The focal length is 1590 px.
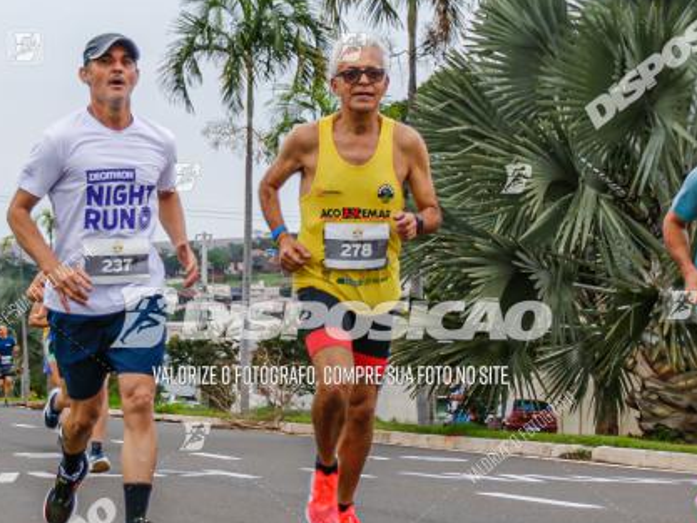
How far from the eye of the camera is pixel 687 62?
16.0 m

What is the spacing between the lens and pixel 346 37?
7412 millimetres

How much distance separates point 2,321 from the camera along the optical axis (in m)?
30.2

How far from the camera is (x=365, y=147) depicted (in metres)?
7.51

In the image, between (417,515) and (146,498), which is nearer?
(146,498)

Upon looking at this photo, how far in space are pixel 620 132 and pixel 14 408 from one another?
67.8 feet

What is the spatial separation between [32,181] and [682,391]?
465 inches

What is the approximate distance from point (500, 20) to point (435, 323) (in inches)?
135

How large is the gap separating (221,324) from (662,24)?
20188 millimetres

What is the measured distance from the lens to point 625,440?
17475 mm

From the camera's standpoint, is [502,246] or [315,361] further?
[502,246]

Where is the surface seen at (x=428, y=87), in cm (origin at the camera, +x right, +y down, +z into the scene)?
(93, -202, 1872)

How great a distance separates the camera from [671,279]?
15.9 m

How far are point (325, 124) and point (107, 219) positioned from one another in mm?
1104

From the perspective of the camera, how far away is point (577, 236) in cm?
1586

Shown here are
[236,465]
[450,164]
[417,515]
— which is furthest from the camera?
[450,164]

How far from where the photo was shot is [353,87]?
7.31m

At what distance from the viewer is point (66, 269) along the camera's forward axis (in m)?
7.12

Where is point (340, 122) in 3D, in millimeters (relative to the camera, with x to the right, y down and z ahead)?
(-39, -644, 7473)

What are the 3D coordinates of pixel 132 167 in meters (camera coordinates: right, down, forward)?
(-0.99, -0.43, 7.36)

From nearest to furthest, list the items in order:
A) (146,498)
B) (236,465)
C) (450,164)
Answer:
(146,498) → (236,465) → (450,164)

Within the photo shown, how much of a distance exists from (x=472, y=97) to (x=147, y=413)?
11.4m

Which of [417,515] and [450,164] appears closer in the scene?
[417,515]
